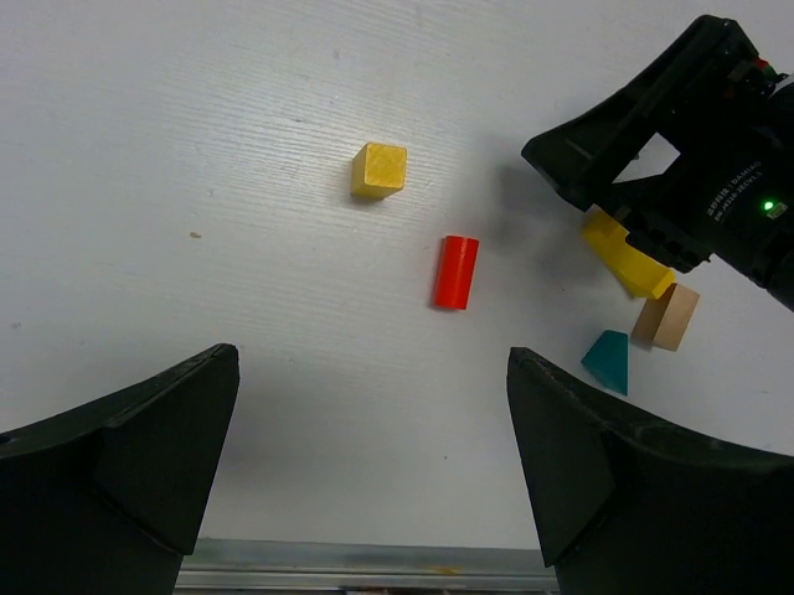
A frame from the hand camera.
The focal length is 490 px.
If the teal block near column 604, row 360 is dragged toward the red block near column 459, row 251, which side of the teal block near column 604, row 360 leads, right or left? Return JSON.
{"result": "left"}
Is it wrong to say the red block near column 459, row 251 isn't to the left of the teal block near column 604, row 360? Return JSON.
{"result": "yes"}
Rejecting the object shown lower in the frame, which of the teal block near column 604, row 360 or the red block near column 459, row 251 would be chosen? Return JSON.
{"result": "the red block"}
